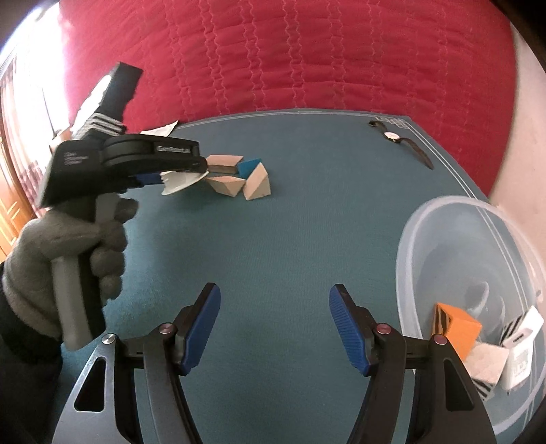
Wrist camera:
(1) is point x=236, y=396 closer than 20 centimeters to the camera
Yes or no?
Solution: yes
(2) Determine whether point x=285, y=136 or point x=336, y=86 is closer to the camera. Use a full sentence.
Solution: Of point x=285, y=136 and point x=336, y=86, the lower depth value goes to point x=285, y=136.
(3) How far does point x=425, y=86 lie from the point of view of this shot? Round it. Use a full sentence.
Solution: The estimated depth of point x=425, y=86 from the camera is 33 centimeters.
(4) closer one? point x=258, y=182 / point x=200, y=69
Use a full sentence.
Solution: Comparing point x=258, y=182 with point x=200, y=69, the nearer to the camera is point x=258, y=182.
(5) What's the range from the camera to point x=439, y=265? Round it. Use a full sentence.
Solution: Relative to the camera, point x=439, y=265 sits at a depth of 15 centimeters.
